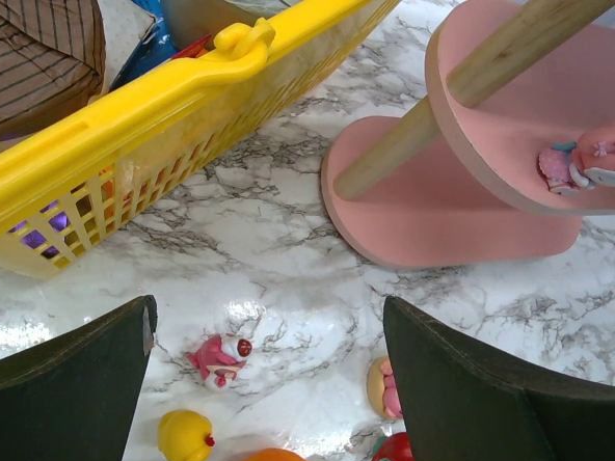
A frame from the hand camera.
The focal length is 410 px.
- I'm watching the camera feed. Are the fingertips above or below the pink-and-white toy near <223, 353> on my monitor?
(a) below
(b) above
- b
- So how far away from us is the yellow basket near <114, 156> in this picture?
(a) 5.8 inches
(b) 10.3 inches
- a
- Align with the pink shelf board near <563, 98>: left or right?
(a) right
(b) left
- a
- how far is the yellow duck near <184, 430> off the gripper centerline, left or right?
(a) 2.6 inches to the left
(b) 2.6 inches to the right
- a
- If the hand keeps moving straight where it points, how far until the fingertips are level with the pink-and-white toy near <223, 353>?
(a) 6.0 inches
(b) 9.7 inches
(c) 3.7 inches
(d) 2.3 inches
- d
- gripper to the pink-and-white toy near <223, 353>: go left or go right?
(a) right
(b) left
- b
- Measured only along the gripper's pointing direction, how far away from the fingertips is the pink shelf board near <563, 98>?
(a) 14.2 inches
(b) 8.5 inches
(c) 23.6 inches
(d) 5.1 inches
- b
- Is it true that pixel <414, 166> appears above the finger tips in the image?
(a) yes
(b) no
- a
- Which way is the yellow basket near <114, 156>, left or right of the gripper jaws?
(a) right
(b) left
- b
